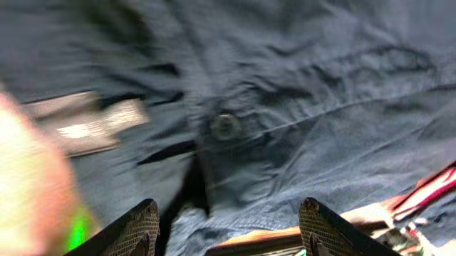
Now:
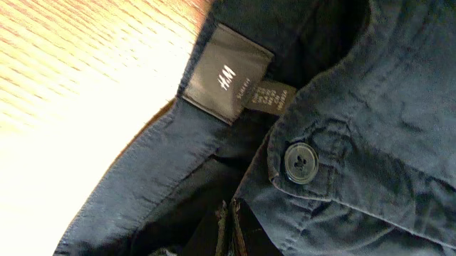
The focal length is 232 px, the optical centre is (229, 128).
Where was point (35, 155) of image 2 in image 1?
out of view
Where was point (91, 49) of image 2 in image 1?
out of view
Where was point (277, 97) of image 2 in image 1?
moved
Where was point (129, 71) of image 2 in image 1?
out of view
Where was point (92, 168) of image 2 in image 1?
out of view
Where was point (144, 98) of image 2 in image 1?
out of view
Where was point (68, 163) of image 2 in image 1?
out of view
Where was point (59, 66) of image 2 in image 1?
out of view
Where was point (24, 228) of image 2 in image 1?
out of view
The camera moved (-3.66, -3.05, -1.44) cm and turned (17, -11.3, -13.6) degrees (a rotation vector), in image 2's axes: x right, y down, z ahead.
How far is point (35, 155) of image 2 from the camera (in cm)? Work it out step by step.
Same point in image 1: out of view, so can't triangulate
Estimated depth ≈ 13.7 cm
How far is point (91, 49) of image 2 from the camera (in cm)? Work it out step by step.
Same point in image 1: out of view, so can't triangulate
Estimated depth ≈ 10.9 cm
